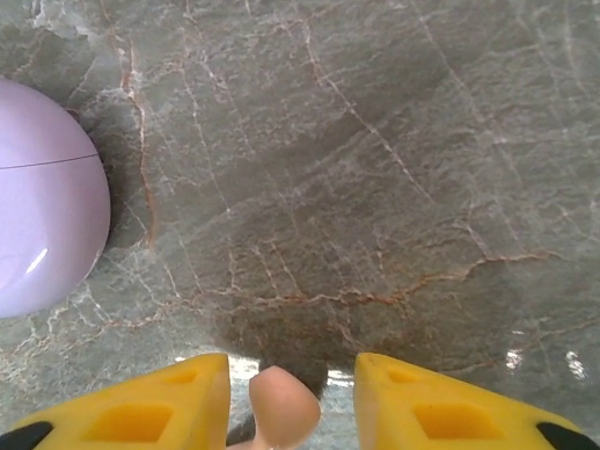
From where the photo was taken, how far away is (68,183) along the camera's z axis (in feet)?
0.27

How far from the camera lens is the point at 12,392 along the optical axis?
0.12 meters

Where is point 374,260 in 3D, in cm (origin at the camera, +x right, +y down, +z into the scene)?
(1.5, 0.7, 9.2)

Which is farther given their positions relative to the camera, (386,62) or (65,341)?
(65,341)

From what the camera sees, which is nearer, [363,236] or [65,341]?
[363,236]

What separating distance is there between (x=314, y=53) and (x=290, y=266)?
0.04 m

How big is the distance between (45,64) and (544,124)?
0.332 feet

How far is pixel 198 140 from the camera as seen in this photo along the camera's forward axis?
0.304 feet

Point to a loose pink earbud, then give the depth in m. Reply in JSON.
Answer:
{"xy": [284, 409], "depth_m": 0.088}

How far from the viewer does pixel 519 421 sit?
0.07 meters

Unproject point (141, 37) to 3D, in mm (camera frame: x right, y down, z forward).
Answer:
(-32, -38, 89)

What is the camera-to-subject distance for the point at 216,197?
9.5 centimetres

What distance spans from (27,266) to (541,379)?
0.337 feet

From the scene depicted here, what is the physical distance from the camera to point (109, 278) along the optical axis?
0.344 ft

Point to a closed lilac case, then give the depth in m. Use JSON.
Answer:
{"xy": [2, 195], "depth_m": 0.081}

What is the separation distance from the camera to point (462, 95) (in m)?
0.08

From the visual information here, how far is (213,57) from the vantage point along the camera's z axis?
8.8 centimetres

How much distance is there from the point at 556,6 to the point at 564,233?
40 millimetres
